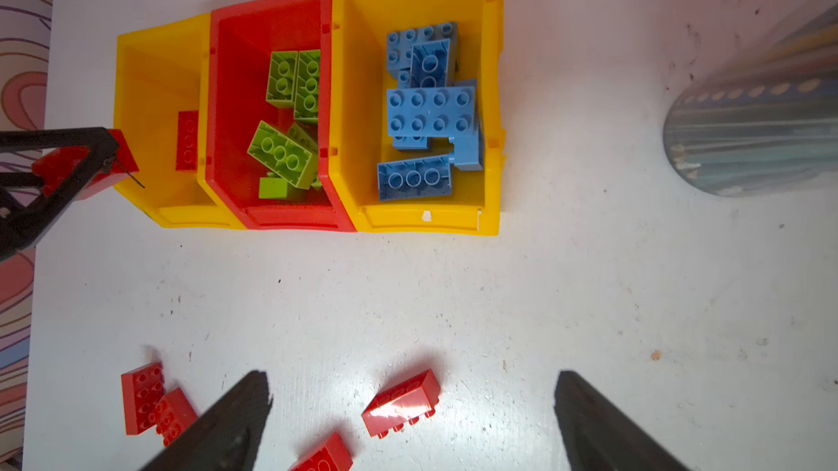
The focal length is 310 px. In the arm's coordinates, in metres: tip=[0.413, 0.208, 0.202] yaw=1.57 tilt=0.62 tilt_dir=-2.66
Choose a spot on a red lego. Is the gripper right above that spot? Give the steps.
Red lego: at (395, 407)
Spot straight below the gripper: (472, 288)
Offset right in the image ≈ -0.061 m
Offset up in the image ≈ -0.089 m
Image right, in the arm's axes = (cos(yaw), sin(yaw)) = (cos(1.57), sin(1.57)) = (0.001, 1.000)
Image up, in the arm's axes = (-sin(yaw), cos(yaw)) = (-1.000, 0.001)
Move = offset right × image right + offset up × image up = -0.061 × (0.001, 1.000) + (-0.089) × (-1.000, 0.001) = (0.089, -0.061) m
Goal = tip + move = (0.413, 0.208) + (0.089, -0.061) = (0.502, 0.147) m
Distance to move = √(0.089² + (-0.061)²) = 0.108 m
Lined up (within 0.02 m)? 0.108 ≥ 0.02, so no
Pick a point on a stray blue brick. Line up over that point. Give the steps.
Stray blue brick: at (417, 177)
Spot straight below the gripper: (472, 288)
Offset right in the image ≈ -0.043 m
Offset up in the image ≈ 0.092 m
Image right, in the arm's axes = (cos(yaw), sin(yaw)) = (cos(1.57), sin(1.57)) = (0.001, 1.000)
Image up, in the arm's axes = (-sin(yaw), cos(yaw)) = (-1.000, 0.001)
Move = offset right × image right + offset up × image up = -0.043 × (0.001, 1.000) + 0.092 × (-1.000, 0.001) = (-0.092, -0.043) m
Goal = tip + move = (0.413, 0.208) + (-0.092, -0.043) = (0.321, 0.165) m
Distance to move = √((-0.092)² + (-0.043)²) = 0.102 m
Lined up already (within 0.02 m)? 0.102 ≥ 0.02, so no
